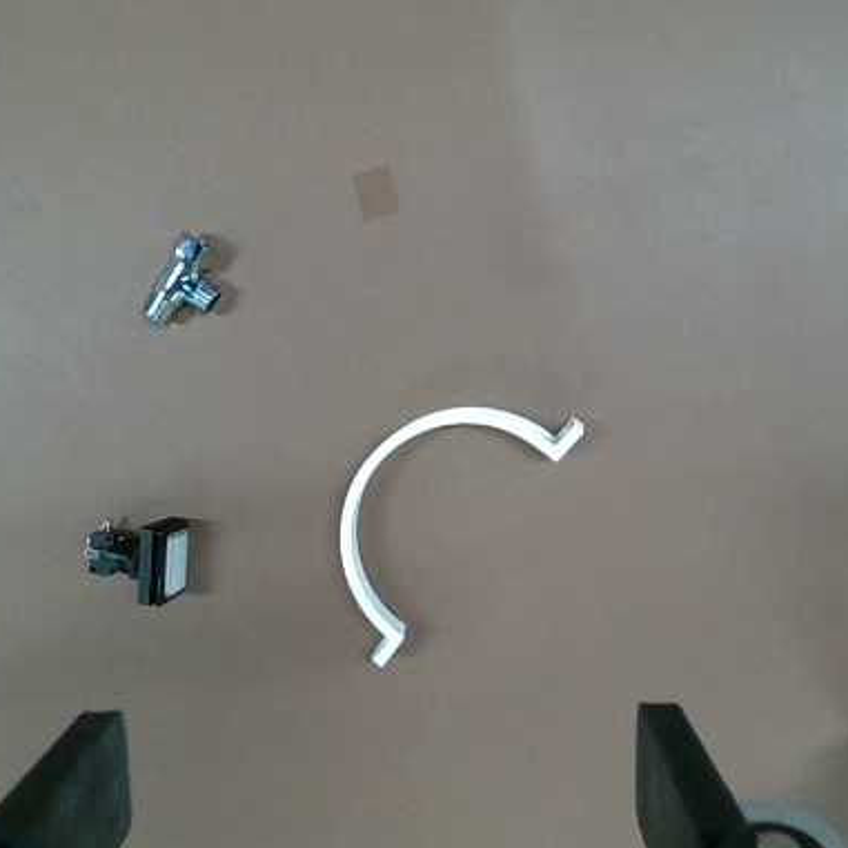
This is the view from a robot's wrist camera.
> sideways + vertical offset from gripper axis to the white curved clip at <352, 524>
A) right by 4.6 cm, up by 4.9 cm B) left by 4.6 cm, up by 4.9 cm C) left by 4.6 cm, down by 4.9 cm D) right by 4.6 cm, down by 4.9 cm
C)
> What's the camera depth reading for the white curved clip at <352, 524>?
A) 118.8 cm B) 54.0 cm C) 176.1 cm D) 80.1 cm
B)
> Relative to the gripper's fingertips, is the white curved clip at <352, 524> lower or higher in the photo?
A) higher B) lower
A)
